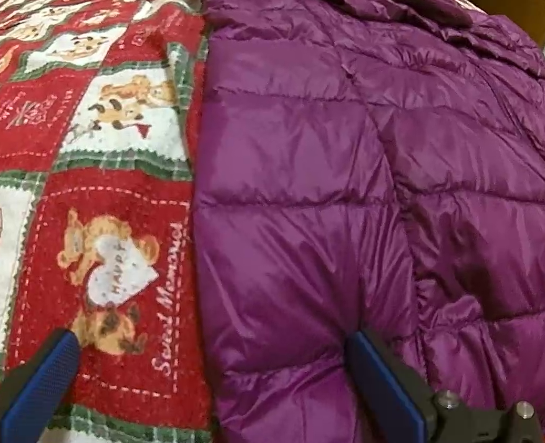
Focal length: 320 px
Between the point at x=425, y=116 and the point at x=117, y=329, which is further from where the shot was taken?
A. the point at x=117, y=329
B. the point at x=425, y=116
B. the point at x=425, y=116
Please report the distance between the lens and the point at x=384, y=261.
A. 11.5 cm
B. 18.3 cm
A. 11.5 cm
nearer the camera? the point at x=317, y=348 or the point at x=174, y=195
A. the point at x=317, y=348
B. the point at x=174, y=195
A. the point at x=317, y=348
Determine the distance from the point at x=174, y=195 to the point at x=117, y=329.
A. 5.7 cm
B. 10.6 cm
A. 5.7 cm
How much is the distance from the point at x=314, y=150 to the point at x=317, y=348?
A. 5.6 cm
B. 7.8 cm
B. 7.8 cm
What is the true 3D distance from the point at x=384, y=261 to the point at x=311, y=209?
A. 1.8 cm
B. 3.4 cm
B. 3.4 cm
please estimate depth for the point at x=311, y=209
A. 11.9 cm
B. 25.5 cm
A. 11.9 cm
